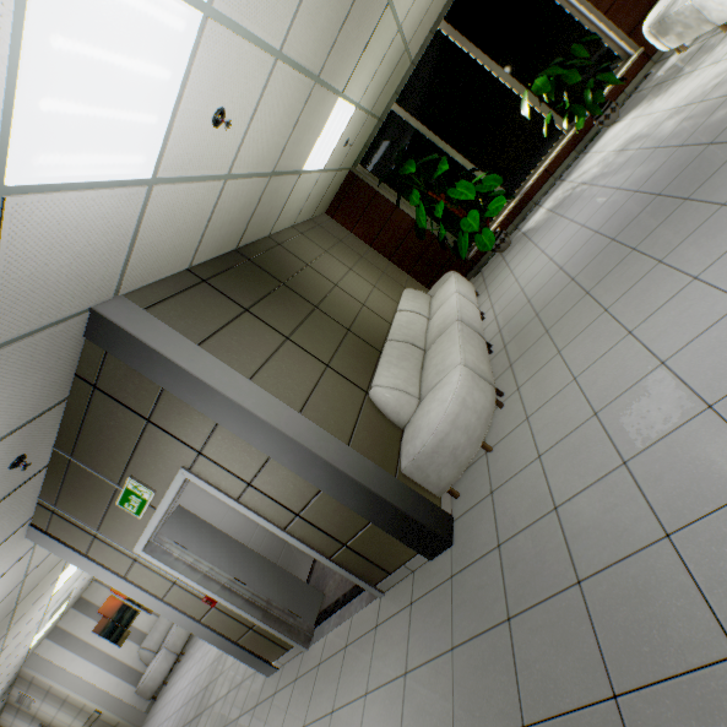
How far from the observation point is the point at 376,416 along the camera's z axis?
393 centimetres

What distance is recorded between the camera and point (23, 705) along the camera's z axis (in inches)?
429

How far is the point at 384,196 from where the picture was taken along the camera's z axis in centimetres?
791

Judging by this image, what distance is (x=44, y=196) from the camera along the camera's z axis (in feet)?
6.17

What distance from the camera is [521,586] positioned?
7.70ft

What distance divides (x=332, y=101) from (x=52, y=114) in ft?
12.0

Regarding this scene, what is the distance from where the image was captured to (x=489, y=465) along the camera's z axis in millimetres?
3421

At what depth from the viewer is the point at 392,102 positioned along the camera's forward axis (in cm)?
717

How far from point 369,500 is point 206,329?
2002 millimetres

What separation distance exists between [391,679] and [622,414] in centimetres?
244

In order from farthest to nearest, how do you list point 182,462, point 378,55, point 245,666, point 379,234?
point 379,234
point 245,666
point 378,55
point 182,462

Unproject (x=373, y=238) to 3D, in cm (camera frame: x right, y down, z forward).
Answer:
(20, -265, 831)

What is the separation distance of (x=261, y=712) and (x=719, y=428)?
17.0 ft

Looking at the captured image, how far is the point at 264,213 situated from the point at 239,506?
11.3ft

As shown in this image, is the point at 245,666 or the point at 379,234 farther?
the point at 379,234

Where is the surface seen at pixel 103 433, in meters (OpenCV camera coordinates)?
(-2.29, 0.62, 3.42)

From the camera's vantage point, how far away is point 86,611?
35.6ft

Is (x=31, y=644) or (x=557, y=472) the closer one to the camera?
(x=557, y=472)

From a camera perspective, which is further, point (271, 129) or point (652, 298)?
point (271, 129)

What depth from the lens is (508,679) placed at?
6.75 ft

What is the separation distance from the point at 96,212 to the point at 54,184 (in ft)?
1.16

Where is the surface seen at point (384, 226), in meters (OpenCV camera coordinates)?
(0.43, -2.85, 8.16)

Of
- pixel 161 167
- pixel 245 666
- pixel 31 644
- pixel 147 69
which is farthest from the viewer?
pixel 31 644
